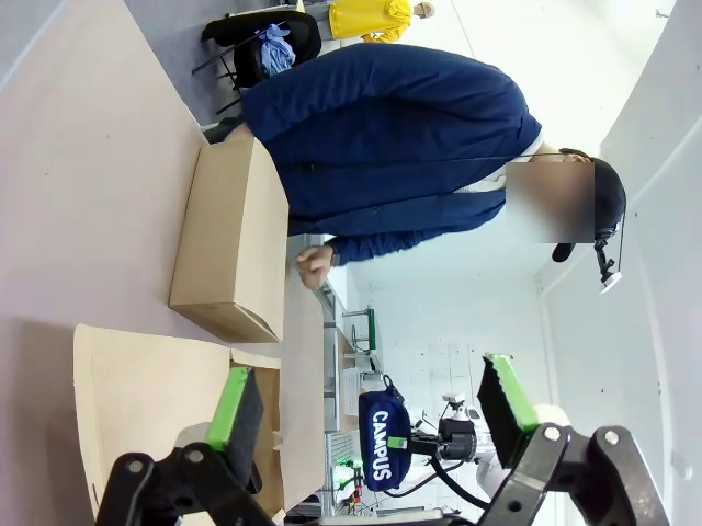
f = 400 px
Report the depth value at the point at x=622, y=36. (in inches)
I'd say 81.0 in.
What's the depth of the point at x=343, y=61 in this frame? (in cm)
It's 62.9 cm away.
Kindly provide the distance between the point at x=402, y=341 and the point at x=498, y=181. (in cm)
Approximately 332.1 cm.
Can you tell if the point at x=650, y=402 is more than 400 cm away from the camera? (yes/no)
no
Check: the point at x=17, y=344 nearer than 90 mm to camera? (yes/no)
no
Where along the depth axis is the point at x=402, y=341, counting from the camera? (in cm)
The camera is 396.6 cm from the point at x=402, y=341.
